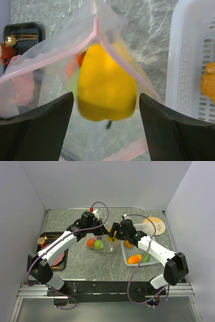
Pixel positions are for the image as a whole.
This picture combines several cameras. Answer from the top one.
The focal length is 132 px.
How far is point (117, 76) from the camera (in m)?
0.144
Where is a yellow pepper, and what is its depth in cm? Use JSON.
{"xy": [105, 90], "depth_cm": 14.1}
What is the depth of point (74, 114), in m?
0.410
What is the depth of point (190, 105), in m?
0.244
